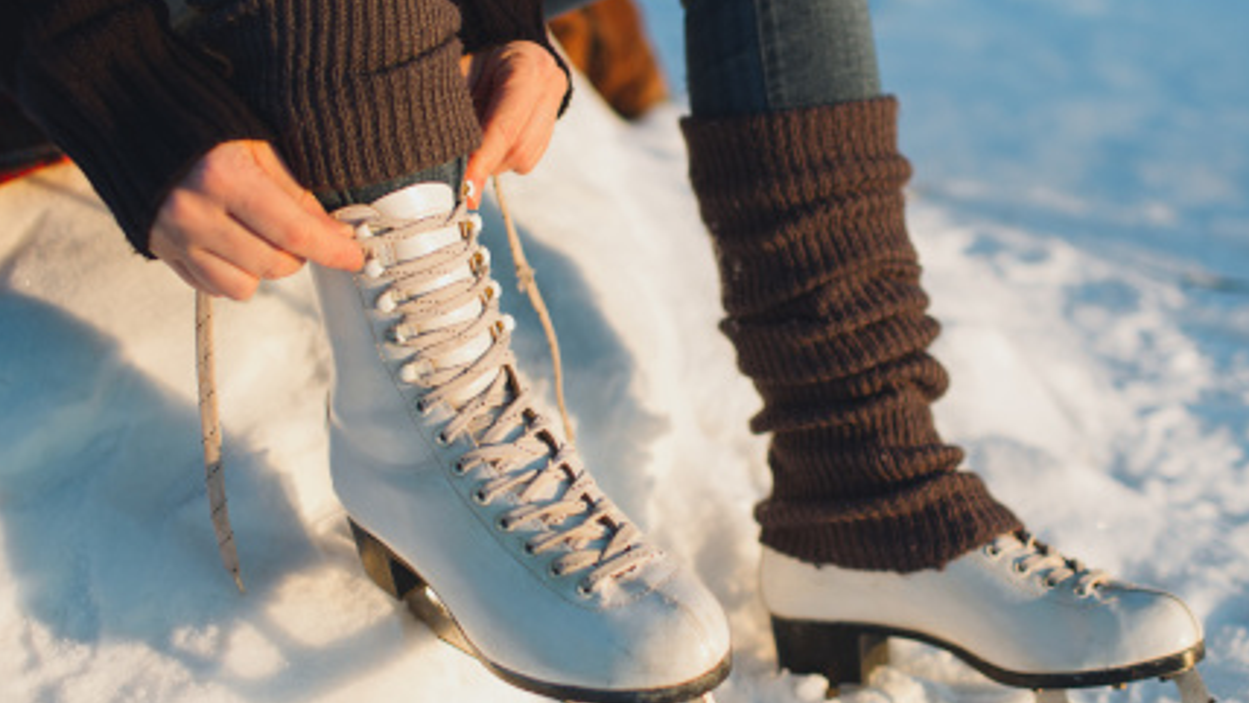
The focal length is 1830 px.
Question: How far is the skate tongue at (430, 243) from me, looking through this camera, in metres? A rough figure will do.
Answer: 0.94 m

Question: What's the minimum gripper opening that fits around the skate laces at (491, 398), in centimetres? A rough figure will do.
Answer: 5 cm

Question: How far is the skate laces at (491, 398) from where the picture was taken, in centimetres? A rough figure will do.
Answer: 99 cm

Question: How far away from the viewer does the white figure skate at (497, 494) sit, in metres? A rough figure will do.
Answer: 0.97 m

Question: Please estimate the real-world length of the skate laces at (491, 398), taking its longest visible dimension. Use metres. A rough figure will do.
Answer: 0.23 m

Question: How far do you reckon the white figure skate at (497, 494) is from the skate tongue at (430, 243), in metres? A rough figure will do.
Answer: 0.14 m

